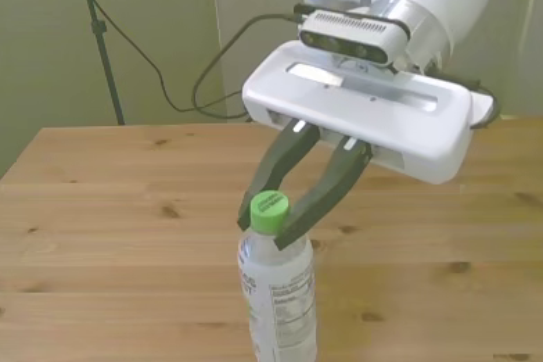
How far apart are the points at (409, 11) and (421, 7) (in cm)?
1.2
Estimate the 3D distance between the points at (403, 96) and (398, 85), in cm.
1.2
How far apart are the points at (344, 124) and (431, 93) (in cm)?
7.1
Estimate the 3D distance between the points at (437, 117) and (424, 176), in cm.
4.5
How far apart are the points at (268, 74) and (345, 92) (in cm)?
8.1
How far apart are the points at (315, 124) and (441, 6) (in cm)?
14.9
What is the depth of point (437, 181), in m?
0.399
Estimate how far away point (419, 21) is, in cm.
44.6
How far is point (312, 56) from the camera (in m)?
0.483
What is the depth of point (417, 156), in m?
0.389
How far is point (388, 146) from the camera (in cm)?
40.2
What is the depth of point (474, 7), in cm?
47.8
